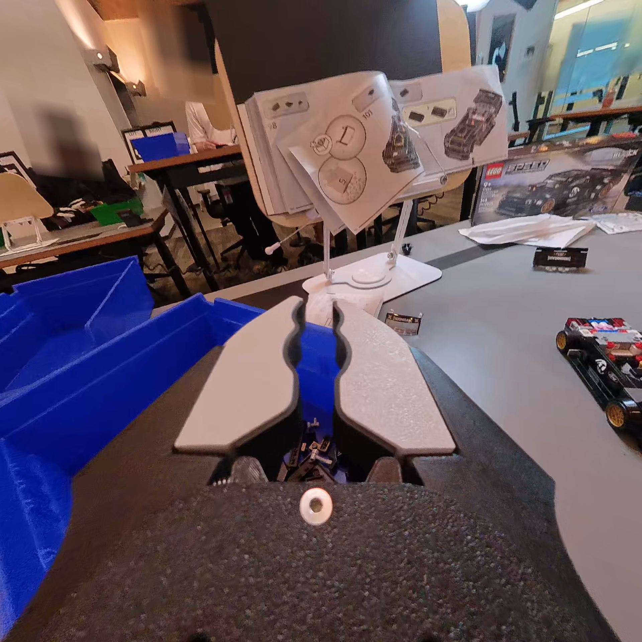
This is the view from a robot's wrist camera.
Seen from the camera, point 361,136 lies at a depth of 0.317 m.
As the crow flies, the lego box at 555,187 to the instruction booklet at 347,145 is 0.528 m.
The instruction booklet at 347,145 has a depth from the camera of 0.319 m.
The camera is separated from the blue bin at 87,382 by 0.257 m.
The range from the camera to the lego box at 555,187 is 0.565 m.
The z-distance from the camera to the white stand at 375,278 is 0.491 m.
